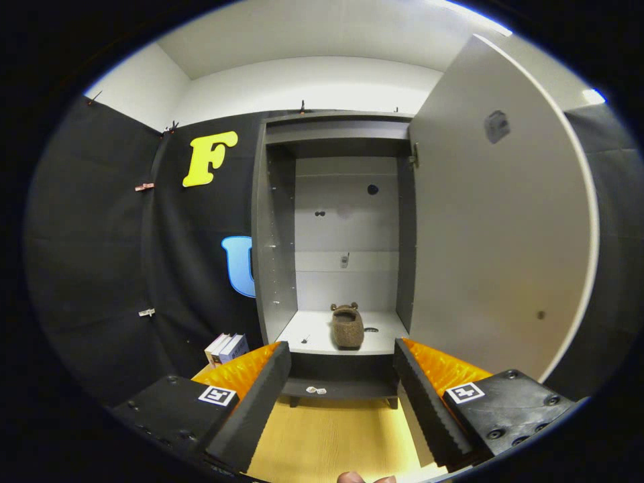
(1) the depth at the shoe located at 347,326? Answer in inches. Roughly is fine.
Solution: Around 19 inches
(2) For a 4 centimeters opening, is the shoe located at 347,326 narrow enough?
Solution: No
